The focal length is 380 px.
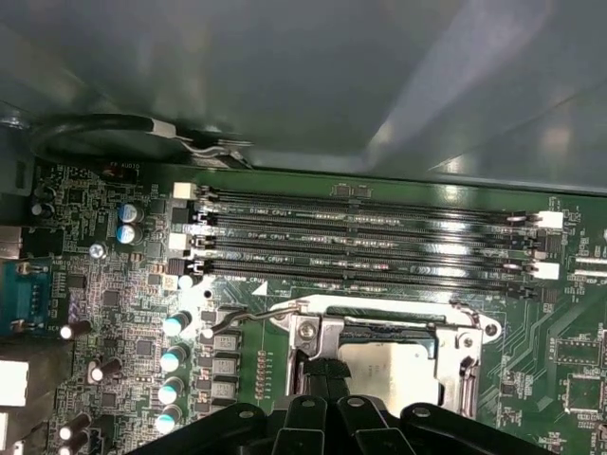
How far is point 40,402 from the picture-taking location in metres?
0.159

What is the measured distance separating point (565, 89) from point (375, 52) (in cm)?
3.7

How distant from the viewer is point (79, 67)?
0.086 meters

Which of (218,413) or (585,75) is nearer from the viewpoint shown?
(585,75)

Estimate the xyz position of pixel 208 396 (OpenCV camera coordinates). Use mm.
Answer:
(-42, 74, 169)

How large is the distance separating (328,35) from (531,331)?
6.54 inches

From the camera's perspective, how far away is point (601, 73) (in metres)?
0.063

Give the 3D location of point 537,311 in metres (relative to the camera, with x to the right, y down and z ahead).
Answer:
(0.108, 0.036, 0.170)

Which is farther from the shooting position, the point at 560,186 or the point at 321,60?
the point at 560,186

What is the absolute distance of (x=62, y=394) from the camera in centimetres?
16.9

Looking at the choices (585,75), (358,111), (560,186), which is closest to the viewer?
(585,75)

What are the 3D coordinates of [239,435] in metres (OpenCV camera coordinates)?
(-0.017, 0.055, 0.101)

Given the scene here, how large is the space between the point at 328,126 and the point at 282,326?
0.093m

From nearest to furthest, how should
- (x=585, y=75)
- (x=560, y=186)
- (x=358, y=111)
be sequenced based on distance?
(x=585, y=75), (x=358, y=111), (x=560, y=186)

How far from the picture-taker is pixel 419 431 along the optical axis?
4.07 inches

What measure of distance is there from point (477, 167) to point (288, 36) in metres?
0.102

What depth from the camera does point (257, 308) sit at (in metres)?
0.170

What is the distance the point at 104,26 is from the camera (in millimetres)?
68

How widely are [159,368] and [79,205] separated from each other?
0.083 meters

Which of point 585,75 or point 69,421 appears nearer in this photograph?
point 585,75

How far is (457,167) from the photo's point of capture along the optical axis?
143mm

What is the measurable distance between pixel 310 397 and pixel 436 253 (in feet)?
0.285

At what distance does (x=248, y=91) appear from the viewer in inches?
3.65
